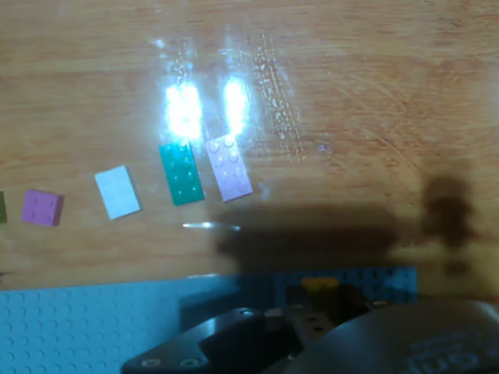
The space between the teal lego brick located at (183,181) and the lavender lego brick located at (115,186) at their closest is 1.7 cm.
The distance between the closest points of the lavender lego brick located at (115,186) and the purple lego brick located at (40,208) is 2.0 cm.
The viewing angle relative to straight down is 4 degrees.
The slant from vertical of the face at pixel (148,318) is 89 degrees.
